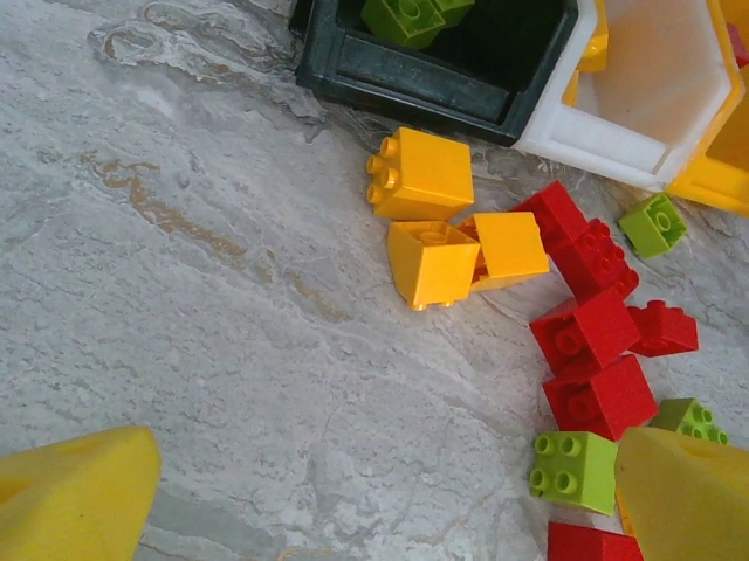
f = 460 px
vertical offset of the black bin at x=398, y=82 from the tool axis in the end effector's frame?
2.5 inches up
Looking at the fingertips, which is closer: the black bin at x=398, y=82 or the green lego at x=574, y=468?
the green lego
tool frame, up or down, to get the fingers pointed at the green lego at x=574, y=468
down
